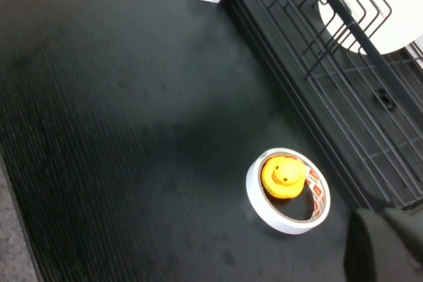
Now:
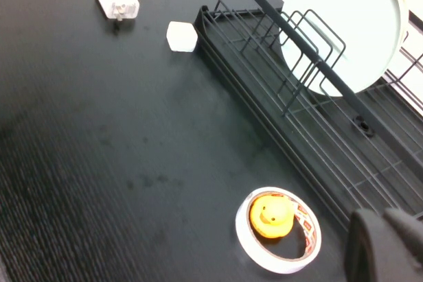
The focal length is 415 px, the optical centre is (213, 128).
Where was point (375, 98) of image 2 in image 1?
[400, 73]
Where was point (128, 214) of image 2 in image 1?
[140, 158]
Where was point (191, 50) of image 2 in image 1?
[217, 1]
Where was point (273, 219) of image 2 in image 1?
[285, 179]
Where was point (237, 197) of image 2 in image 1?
[250, 155]
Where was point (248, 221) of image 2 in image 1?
[259, 179]
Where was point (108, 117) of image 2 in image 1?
[127, 60]
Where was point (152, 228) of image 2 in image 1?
[164, 175]
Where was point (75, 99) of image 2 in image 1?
[96, 37]
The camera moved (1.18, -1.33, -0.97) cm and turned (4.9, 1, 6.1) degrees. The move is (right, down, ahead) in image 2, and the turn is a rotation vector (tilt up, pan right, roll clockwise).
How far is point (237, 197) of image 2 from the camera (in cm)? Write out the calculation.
Match in image 1: (250, 155)
Lens distortion: small
Corrected for the turn = (250, 155) rotated by (-4.9, -1, -6.1) degrees = (248, 187)
Disparity in x = 248 - 237 = 11 px
Pixels from centre = 248 - 213 = 35 px
Depth = (focal length · move right - pixels from centre · move ahead) / disparity = (415 · 1.18 - 35 · (-0.97)) / 11 = (489.7 - (-33.95)) / 11 = 523.65 / 11 = 47.6 cm
